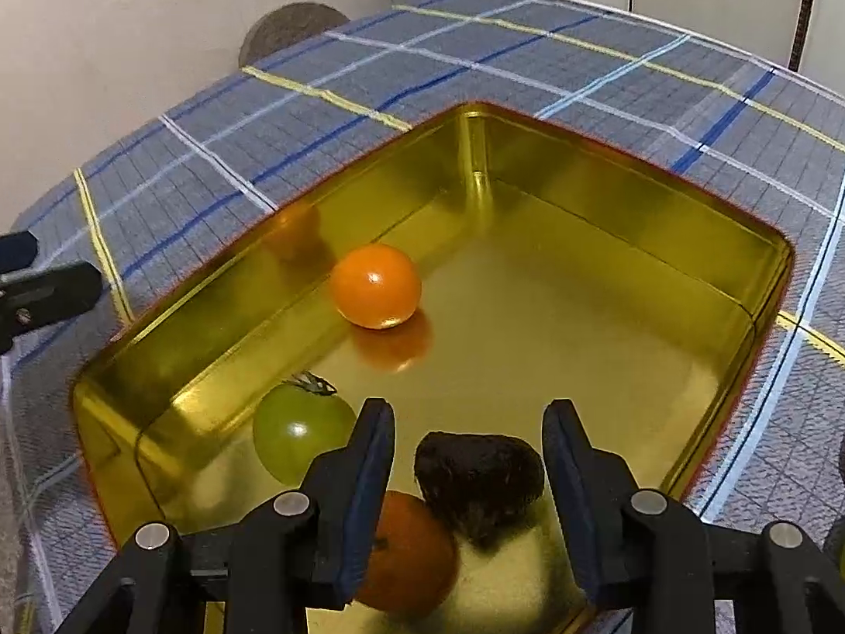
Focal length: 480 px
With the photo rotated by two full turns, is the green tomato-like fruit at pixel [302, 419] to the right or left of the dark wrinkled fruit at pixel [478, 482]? left
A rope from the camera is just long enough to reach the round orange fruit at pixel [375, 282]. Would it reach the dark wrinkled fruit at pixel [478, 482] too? yes
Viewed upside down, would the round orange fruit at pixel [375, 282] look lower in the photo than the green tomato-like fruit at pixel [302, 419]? yes
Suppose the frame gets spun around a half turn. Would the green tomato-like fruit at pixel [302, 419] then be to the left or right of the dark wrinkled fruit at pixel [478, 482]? right
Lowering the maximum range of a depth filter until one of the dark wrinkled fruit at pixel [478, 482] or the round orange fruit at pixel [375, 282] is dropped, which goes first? the round orange fruit
